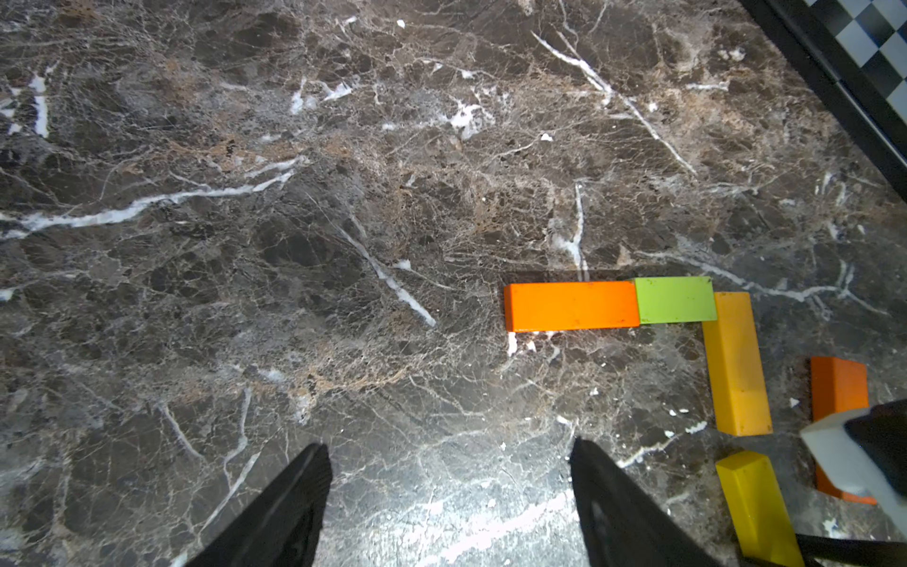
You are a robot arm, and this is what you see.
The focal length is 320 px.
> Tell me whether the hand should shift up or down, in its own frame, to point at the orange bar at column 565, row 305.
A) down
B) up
A) down
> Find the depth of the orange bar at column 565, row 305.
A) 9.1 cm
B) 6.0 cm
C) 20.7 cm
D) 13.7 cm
C) 20.7 cm
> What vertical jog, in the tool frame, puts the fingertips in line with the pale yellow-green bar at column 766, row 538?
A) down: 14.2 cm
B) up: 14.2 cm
A) down: 14.2 cm
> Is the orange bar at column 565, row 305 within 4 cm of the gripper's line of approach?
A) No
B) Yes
A) No
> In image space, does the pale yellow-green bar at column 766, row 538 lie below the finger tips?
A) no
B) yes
B) yes
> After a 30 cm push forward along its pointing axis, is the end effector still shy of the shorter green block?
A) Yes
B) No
B) No
